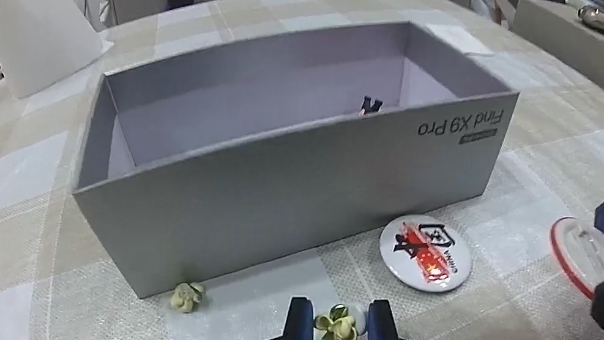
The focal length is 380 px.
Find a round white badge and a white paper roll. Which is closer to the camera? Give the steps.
Round white badge: at (426, 254), depth ≈ 15.8 cm
White paper roll: at (42, 38), depth ≈ 26.4 cm
Comparison: 15.8 < 26.4
Answer: round white badge
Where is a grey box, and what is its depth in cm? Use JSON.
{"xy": [229, 157], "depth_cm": 11.5}
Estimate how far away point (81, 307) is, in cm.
13.8
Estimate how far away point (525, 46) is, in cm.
38.0
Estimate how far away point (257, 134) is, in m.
0.222
